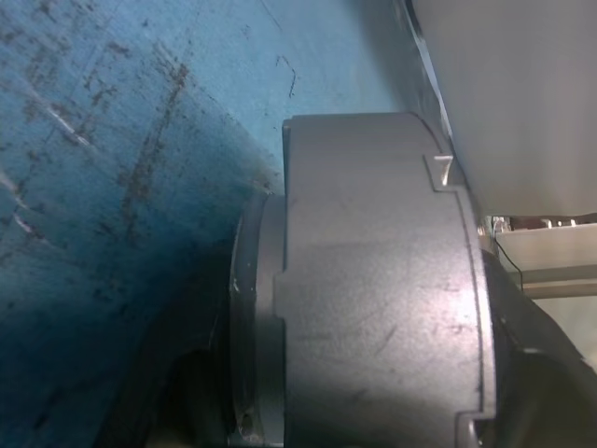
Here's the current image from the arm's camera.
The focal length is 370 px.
1. Given the point at (104, 209) and the housing seen at (373, 299), return the one farther from the camera.
A: the housing seen at (373, 299)
B: the point at (104, 209)
B
2. I need to know if the point at (313, 59) is closer than 50 centimeters to the camera.
A: Yes
B: No
A
3. Could you figure out which of the point at (183, 62) and the point at (256, 243) is farther away?
A: the point at (256, 243)
B: the point at (183, 62)
B
